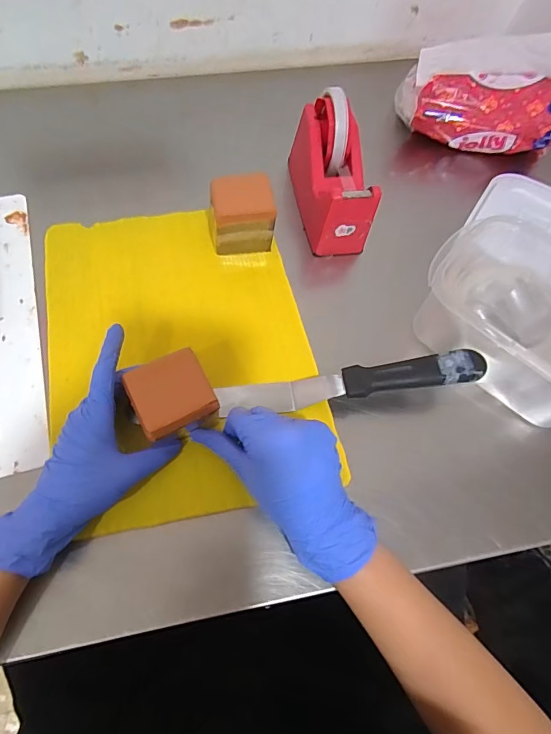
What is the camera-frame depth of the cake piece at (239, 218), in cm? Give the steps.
Edges: (243, 174), (243, 254)
Real size across the line of sight ≈ 8.5 cm
Size in the image = 254 - 174 = 80 px
Focal length ≈ 410 px
Distance = focal length × real size / size in the image = 410 × 8.5 / 80 = 43.6 cm
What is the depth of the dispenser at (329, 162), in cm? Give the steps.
Edges: (310, 103), (355, 255)
Real size across the line of sight ≈ 17.2 cm
Size in the image = √((355 - 310)² + (255 - 103)²) = 159 px
Distance = focal length × real size / size in the image = 410 × 17.2 / 159 = 44.4 cm
